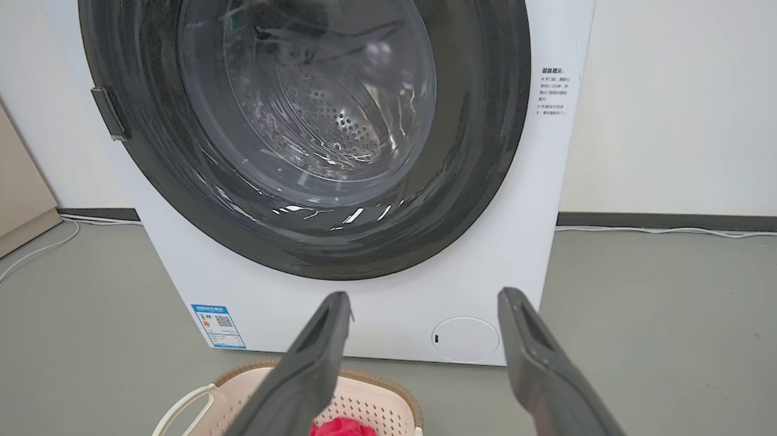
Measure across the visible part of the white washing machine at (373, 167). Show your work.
Physical size ≈ 56.8 cm
Endpoints: (117, 167), (564, 167)
Size in pixels = 564 − 117 = 447 px
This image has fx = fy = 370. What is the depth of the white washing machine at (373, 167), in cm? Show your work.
Depth = focal length × physical size / size in pixels = 370 × 56.8 / 447 = 47.0 cm
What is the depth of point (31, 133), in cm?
108.6
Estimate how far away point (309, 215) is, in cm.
48.0
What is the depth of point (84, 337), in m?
0.771
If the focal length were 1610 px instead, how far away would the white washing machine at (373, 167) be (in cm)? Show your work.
Depth = focal length × physical size / size in pixels = 1610 × 56.8 / 447 = 204.6 cm
